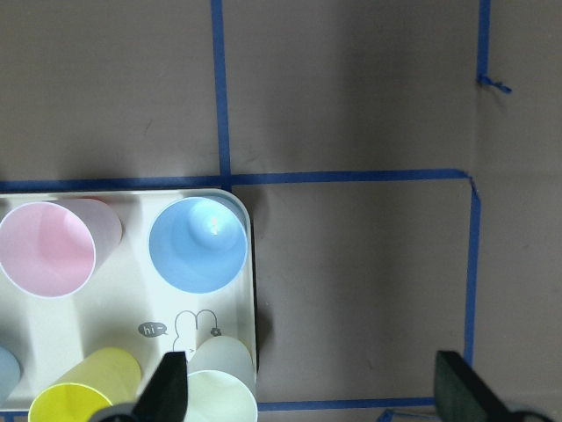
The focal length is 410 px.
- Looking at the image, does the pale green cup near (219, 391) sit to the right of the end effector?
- no
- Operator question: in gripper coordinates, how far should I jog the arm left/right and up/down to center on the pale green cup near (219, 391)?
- left: 3.1 inches, down: 6.0 inches
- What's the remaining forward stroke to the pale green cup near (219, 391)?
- 9.3 inches
